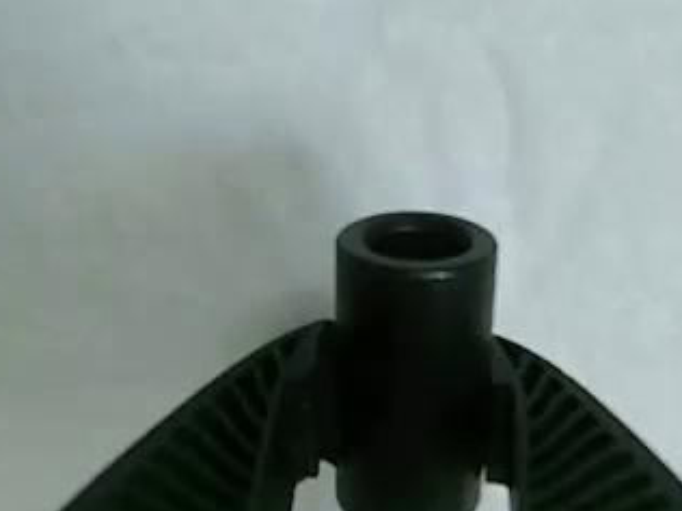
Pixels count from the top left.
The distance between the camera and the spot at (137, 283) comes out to 0.15 m.
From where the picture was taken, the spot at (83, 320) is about 0.15 m away.
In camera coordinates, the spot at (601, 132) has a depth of 0.14 m.
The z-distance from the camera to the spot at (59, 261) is 0.15 m.
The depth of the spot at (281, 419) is 0.12 m.
